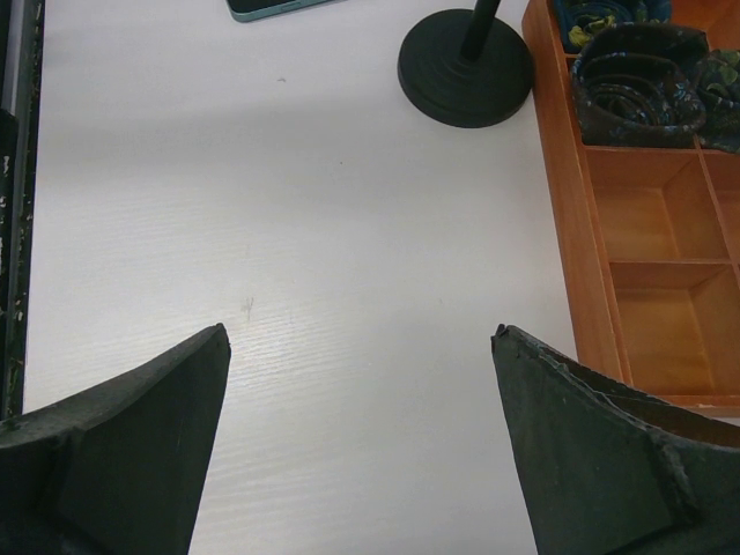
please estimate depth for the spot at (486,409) 31.8 centimetres
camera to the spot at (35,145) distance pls 37.7 centimetres
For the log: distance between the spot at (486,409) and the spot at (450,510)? 6.4 centimetres
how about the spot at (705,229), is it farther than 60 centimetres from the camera no
